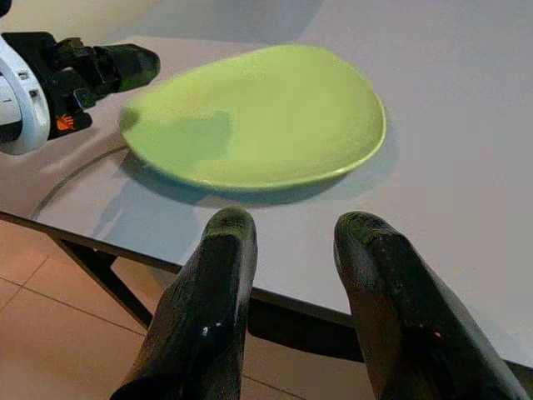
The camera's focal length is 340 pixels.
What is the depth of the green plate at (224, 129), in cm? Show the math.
True span ≈ 20.5 cm
Edges: (133, 150), (376, 95)
Span in the image = √((376 − 133)² + (150 − 95)²) = 249 px
Depth = focal length × true span ÷ span in the image = 340 × 20.5 ÷ 249 = 28.0 cm
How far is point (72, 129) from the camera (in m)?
0.198
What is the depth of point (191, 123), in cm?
30.0
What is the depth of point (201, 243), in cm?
7.5
